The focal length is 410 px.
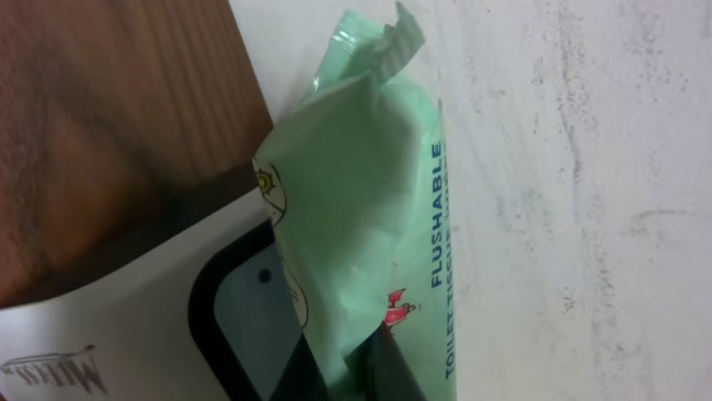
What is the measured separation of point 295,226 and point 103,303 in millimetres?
48

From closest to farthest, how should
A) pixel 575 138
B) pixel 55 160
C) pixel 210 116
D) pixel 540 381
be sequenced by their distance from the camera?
pixel 55 160
pixel 575 138
pixel 210 116
pixel 540 381

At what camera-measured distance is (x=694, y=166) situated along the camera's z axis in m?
0.158

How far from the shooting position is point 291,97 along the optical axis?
21.8cm

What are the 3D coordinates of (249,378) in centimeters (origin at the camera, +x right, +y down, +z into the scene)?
(-2.8, 4.6, 10.5)

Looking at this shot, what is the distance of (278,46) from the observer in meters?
0.210

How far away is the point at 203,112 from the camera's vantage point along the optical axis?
18.9 centimetres

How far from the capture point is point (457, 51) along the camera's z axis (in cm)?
17.5

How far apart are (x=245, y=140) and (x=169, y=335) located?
13.5 centimetres

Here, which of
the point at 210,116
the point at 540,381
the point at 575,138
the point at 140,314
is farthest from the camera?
the point at 540,381

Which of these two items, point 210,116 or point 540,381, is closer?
point 210,116

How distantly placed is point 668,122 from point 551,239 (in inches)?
2.46

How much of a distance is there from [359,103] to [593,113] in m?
0.127

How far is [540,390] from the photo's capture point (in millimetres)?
224

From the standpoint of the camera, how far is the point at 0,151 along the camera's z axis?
0.392 feet

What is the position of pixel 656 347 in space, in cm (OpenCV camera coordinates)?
(13.6, 6.6, 19.0)

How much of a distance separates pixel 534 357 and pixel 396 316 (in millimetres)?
162

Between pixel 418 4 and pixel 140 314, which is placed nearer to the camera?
pixel 140 314

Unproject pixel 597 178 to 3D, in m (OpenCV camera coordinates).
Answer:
(0.098, -0.009, 0.172)

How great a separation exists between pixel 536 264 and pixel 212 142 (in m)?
0.163

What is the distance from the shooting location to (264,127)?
225 millimetres

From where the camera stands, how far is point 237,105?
209mm
